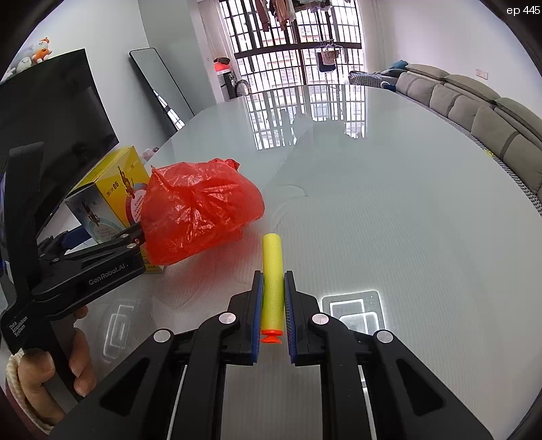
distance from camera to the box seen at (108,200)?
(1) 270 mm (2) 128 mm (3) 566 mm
2

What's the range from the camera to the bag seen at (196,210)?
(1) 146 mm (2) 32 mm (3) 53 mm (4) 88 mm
1

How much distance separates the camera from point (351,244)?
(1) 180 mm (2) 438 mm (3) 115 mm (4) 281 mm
1

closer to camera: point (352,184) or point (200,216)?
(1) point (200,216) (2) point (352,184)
1

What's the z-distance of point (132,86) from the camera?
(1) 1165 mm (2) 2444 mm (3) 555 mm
1

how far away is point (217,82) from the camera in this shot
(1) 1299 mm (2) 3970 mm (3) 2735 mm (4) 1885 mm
4

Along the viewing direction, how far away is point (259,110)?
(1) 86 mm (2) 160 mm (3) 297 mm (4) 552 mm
4

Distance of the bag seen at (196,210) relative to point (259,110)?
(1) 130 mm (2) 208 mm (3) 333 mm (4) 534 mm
4

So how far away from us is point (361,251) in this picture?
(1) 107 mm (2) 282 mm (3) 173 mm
3

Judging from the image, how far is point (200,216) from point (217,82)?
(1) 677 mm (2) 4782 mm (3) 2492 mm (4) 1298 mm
3

